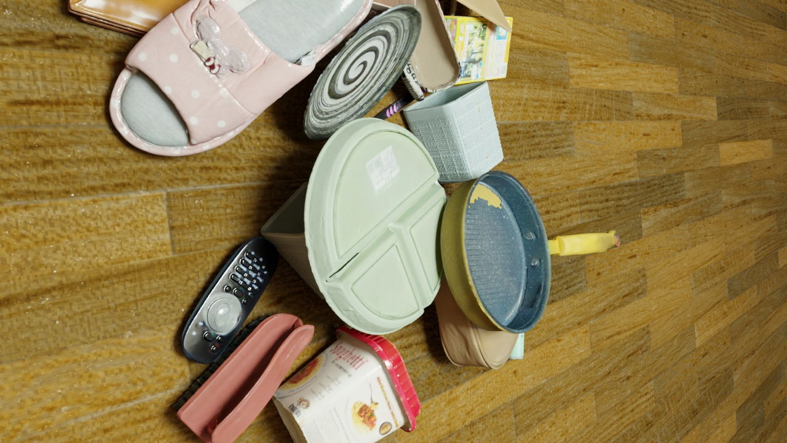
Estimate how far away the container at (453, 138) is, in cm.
74.9
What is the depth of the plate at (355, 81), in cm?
60.9
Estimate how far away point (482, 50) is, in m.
0.78
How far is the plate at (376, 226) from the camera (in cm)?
59.4
